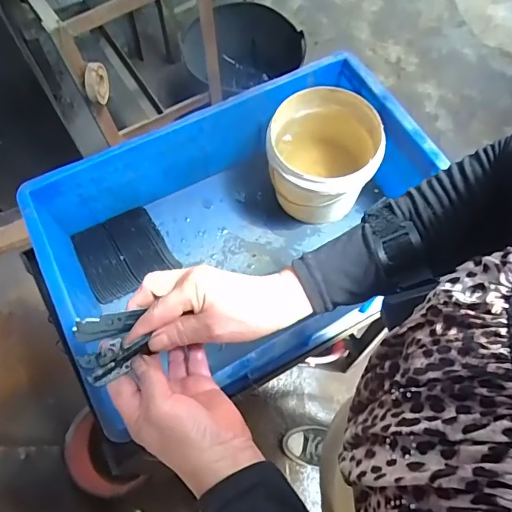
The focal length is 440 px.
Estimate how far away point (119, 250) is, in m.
0.662
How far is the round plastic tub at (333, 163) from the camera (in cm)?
65.2
